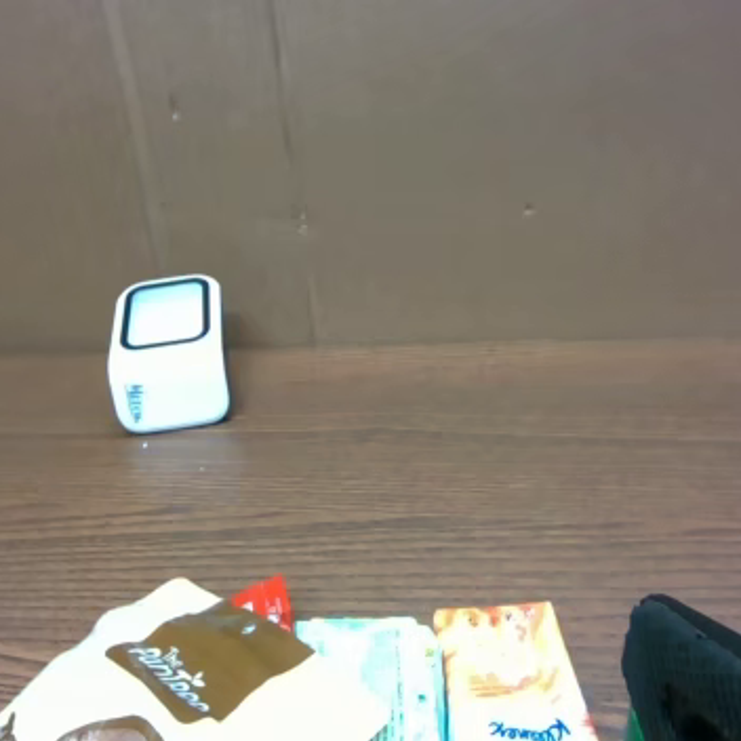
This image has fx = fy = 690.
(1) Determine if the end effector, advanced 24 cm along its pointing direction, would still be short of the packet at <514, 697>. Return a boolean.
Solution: False
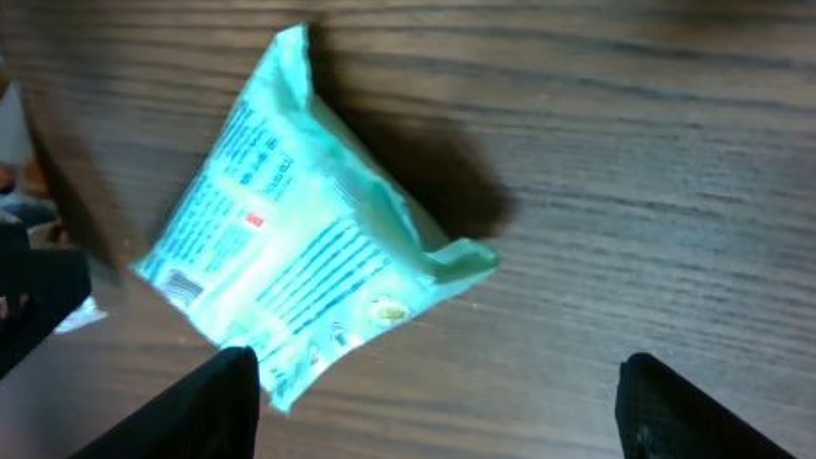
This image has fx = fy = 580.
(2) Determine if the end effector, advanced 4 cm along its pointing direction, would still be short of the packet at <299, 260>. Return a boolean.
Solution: True
